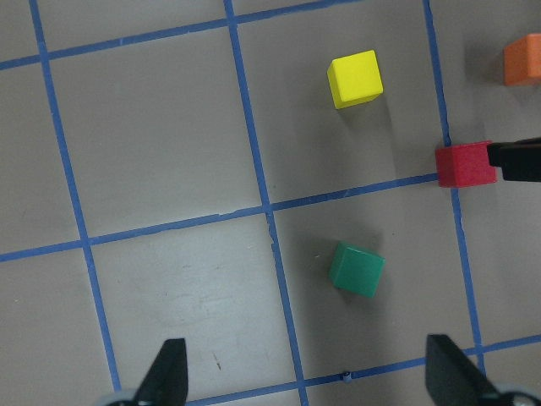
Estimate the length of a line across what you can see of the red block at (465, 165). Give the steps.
Actual span ≈ 4.7 cm
Edge pixels: (463, 145), (468, 185)
Span in pixels = sqrt((468 - 463)^2 + (185 - 145)^2) = 40 px
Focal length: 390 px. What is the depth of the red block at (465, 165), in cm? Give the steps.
Distance from the camera = focal length * actual span / span in pixels = 390 * 4.7 / 40 = 45.8 cm
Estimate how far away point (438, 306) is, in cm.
51.6
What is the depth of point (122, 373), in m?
0.52
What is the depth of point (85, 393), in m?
0.52
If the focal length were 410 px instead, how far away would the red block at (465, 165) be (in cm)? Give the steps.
Distance from the camera = focal length * actual span / span in pixels = 410 * 4.7 / 40 = 48.2 cm
